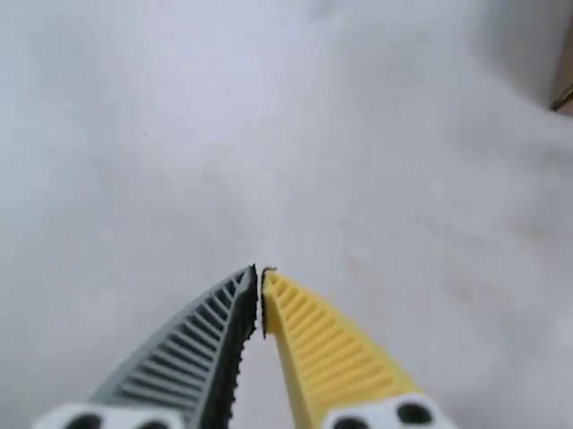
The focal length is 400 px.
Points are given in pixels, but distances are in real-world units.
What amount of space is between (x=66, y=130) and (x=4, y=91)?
3.6 cm

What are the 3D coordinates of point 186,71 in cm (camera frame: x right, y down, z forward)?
(-4.3, -6.3, 17.6)

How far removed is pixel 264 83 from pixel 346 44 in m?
0.038

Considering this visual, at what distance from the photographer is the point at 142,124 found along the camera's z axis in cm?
17.4

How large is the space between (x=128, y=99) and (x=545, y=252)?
0.181 metres

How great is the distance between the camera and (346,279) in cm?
16.0

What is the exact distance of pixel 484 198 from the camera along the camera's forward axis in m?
0.161

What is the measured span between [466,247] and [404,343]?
4.5 centimetres

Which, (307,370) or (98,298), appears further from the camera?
(98,298)

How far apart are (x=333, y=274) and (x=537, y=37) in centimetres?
13.0

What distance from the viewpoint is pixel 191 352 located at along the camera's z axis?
0.299 feet

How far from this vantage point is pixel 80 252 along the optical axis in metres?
0.169

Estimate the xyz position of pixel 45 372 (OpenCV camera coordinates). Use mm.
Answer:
(-97, 63, 163)

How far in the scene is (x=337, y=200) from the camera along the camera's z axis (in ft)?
0.540

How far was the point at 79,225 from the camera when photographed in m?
0.170

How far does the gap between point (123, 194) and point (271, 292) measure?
90 mm

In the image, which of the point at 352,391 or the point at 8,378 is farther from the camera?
the point at 8,378

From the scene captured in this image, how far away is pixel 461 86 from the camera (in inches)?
6.57

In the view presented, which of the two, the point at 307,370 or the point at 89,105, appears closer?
the point at 307,370

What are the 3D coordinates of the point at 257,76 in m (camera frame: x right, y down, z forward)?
(-0.013, -0.060, 0.173)

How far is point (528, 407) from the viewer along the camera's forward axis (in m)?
0.150
